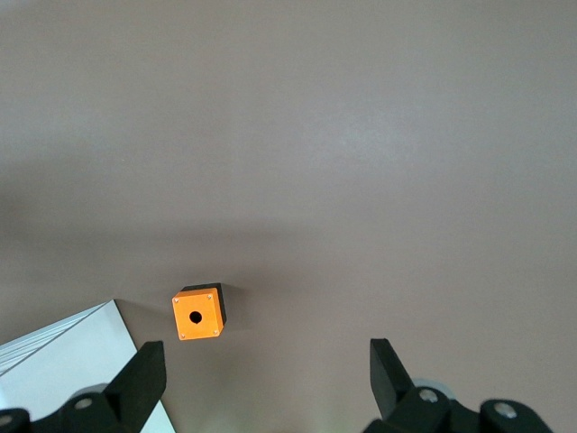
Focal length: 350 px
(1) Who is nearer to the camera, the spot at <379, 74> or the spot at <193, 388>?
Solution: That's the spot at <379, 74>.
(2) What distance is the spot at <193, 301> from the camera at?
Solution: Its depth is about 0.592 m.
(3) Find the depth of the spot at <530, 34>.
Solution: 0.573 m or so.
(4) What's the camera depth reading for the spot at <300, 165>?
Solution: The camera is 0.618 m from the spot at <300, 165>.
